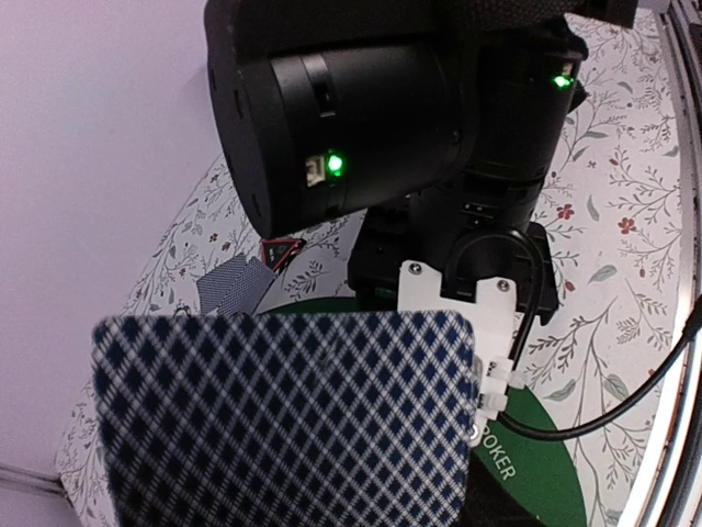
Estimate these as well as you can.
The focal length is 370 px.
- Any idea how far the point at (637, 226) is from the point at (514, 63)? Report lengths in meters. Roughly is fine.
- 0.28 meters.
- What's the range from the camera to the point at (40, 194)? Report lengths in meters. Roughly is fine.
- 0.41 meters.
- Out of the point at (137, 103) and the point at (514, 63), which is closer in?
- The point at (514, 63).
- Tell me how far it is between the point at (137, 103) and the point at (374, 270). Report lengths in meters. Roughly is fine.
- 0.55 meters.
- Is the point at (374, 270) in front of the point at (653, 307), as seen from the camera?
- Yes.
- Roughly how far is the point at (653, 307) from the point at (40, 194) in the actual scene? Report lengths in meters. Roughly is fine.
- 0.73 meters.
- Tell me the distance between the camera and the point at (637, 226). Report lengths in meters. Roughly is fine.
- 0.27 meters.
